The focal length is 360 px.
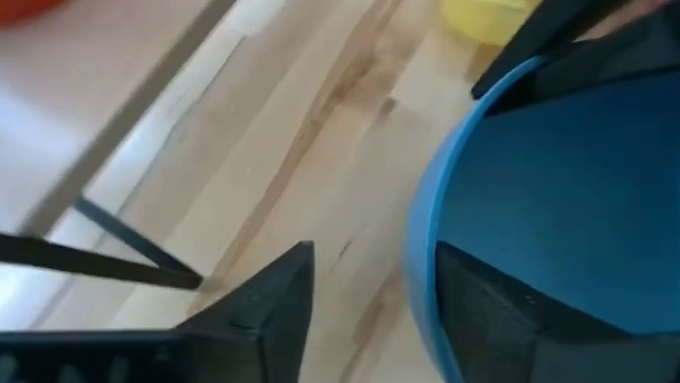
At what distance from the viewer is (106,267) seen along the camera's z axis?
0.166 meters

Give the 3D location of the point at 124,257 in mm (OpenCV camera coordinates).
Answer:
(-164, 50, 273)

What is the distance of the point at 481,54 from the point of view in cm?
30.3

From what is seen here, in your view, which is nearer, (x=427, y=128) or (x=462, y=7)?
(x=427, y=128)

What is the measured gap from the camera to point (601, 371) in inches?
1.77

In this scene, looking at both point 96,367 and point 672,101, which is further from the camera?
point 672,101

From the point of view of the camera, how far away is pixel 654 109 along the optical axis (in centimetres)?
13.8

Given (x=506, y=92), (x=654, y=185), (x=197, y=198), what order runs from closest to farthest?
(x=506, y=92) → (x=654, y=185) → (x=197, y=198)

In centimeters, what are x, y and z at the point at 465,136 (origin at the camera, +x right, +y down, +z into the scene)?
(3.6, -1.6, 10.5)

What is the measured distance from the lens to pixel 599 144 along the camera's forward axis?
144mm

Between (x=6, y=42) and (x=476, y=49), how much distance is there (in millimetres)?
303

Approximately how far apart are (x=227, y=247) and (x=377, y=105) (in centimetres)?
16.2

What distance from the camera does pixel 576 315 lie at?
0.063 m

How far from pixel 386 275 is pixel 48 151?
0.199 meters

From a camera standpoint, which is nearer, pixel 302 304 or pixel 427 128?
pixel 302 304

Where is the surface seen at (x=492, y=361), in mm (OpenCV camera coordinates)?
(30, 34, 71)

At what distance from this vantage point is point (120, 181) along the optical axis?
293 mm

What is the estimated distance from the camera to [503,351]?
0.067 meters

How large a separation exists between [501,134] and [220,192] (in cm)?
21.4

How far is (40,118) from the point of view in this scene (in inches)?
5.40

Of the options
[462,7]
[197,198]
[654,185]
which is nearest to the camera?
[654,185]

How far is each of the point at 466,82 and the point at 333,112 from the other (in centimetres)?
11.2

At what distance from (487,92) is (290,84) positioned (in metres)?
0.213
